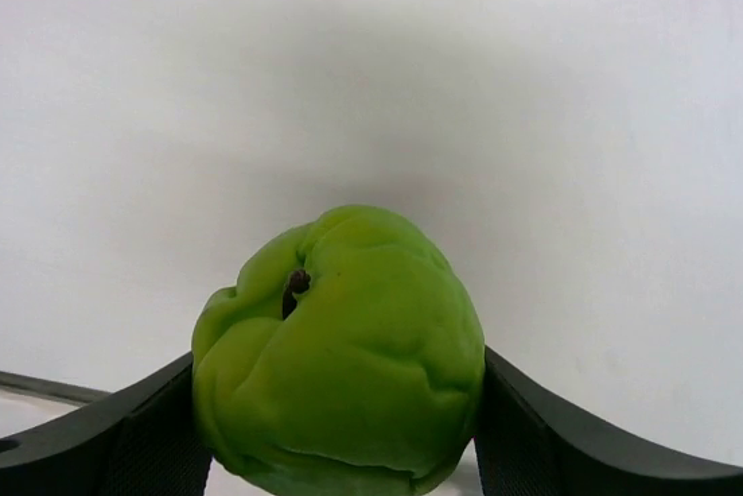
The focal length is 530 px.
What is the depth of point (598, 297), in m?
0.260
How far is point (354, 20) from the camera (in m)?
0.191
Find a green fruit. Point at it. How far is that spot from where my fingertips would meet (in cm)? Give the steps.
Where the fingertips would meet: at (346, 348), depth ≈ 14.9 cm
Green fruit: at (339, 356), depth ≈ 9.8 cm
Ahead = object depth - fingertip depth = 9.8 - 14.9 = -5.1 cm
Right of the fingertips ≈ 0.1 cm
Down from the fingertips ≈ -0.4 cm
Straight-line distance = √(ahead² + right² + down²) = √((-5.1)² + 0.1² + (-0.4)²) = 5.1 cm
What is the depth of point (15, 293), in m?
0.280
